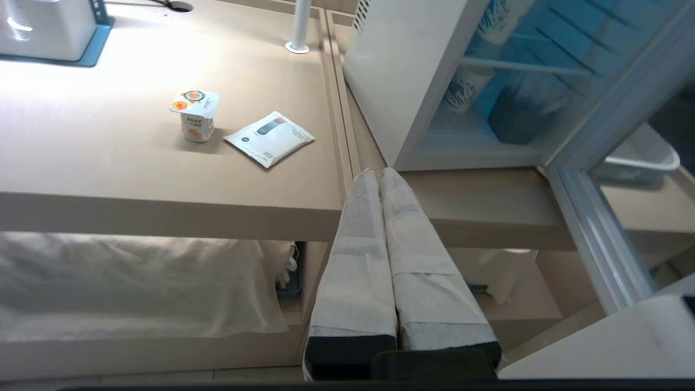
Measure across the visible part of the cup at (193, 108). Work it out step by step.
Physical span ~ 7.8 cm
Endpoints: (188, 140), (196, 90)
Span in the image = sqrt((196 - 188)**2 + (140 - 90)**2) = 51 px
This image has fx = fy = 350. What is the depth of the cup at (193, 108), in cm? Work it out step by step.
Distance from the camera = focal length * physical span / span in the image = 350 * 7.8 / 51 = 53.5 cm
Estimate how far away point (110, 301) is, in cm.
81.6
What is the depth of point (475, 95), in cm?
67.3
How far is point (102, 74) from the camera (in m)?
0.622
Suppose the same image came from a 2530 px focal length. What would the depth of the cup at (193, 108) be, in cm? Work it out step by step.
Distance from the camera = focal length * physical span / span in the image = 2530 * 7.8 / 51 = 386.9 cm
